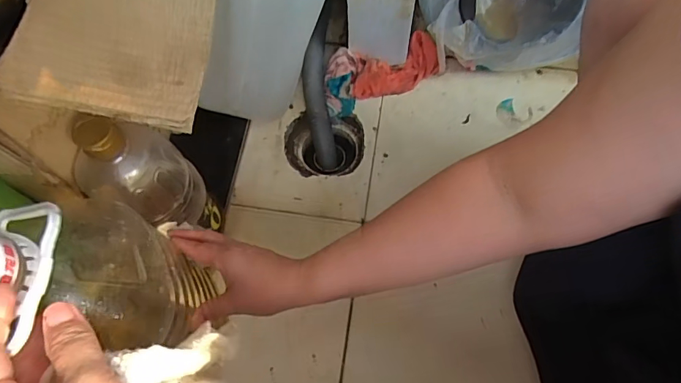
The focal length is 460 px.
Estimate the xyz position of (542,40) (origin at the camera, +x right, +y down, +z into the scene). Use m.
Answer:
(0.278, -0.208, 0.631)

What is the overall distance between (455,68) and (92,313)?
2.056 feet

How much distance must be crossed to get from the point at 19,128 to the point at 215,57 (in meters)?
0.240

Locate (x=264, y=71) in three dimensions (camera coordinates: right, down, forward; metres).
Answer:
(-0.098, -0.156, 0.595)

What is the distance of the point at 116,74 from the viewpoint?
0.342m

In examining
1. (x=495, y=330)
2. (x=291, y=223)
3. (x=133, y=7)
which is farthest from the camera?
(x=291, y=223)

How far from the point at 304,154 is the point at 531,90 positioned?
1.211ft

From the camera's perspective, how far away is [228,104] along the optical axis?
0.643 metres

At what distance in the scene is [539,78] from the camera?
2.348ft

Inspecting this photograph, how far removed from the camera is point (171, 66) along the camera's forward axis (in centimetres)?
35.7

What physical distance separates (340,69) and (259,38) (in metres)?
0.176

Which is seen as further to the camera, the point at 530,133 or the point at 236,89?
the point at 236,89

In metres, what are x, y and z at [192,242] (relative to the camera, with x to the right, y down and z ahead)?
(-0.147, 0.051, 0.455)

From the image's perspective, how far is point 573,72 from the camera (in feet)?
2.344

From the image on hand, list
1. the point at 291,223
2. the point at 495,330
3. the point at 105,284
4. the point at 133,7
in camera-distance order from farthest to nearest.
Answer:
1. the point at 291,223
2. the point at 495,330
3. the point at 133,7
4. the point at 105,284

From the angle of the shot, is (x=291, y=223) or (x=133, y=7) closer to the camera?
(x=133, y=7)

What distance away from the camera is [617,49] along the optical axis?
0.988ft

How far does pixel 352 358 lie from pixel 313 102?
0.377 m

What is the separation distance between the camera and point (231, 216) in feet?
2.130

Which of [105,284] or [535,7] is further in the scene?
[535,7]

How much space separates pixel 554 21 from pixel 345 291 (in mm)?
481

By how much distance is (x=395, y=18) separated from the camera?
61.2 centimetres

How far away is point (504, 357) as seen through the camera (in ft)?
1.874
